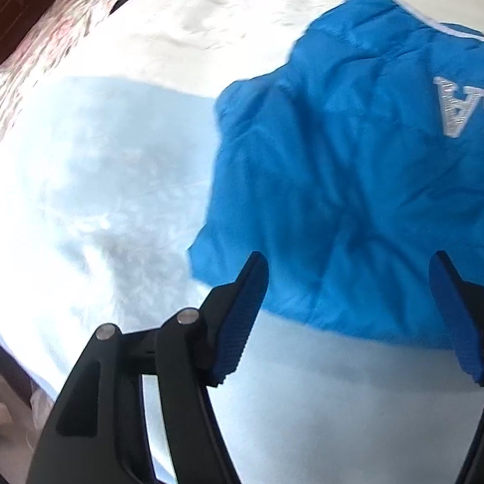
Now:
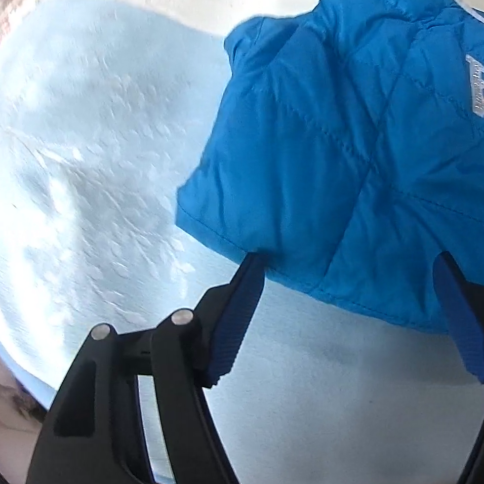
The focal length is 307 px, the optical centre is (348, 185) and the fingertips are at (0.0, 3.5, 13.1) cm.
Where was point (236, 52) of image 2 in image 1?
[222, 121]
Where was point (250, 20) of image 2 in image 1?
[230, 87]
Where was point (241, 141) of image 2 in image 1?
[230, 206]
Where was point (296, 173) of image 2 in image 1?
[278, 227]
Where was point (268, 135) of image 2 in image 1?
[251, 198]
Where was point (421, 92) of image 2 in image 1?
[388, 129]
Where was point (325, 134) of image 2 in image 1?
[299, 190]
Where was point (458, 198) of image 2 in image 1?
[432, 225]
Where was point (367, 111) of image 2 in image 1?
[337, 160]
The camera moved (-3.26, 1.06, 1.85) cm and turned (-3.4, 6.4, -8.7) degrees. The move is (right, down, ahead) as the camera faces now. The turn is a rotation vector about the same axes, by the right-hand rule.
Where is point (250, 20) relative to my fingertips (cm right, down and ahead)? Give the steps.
In image 1: (230, 87)
Lens distortion: too large to triangulate
Depth by eye: about 18.5 cm
Right of the camera: about -6.8 cm
Down from the camera: about -11.6 cm
Offset = (right, down, depth) - fingertips = (-6.8, -11.6, 18.5) - (0.0, 3.5, 13.1) = (-6.8, -15.1, 5.4) cm
Would closing now pinch that exact spot? no
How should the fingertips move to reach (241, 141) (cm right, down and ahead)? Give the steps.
In image 1: (230, 206)
Lens distortion: small
With the camera's turn undone = (230, 206) rotated by (3.4, -6.4, 8.7) degrees = (188, 167)
Parallax in x = 188 - 241 = -53 px
Pixels from centre = 188 - 348 = -160 px
Depth = (focal length * move right - pixels from centre * move ahead) / parallax = (307 * (-3.26) - (-160) * 1.85) / (-53) = (-1000.82 - (-296)) / (-53) = -704.82 / (-53) = 13.3 cm
Right of the camera: about -4.9 cm
Down from the camera: about -2.0 cm
Offset = (right, down, depth) - fingertips = (-4.9, -2.0, 13.3) - (0.0, 3.5, 13.1) = (-4.9, -5.5, 0.2) cm
Would closing now pinch that exact spot? no
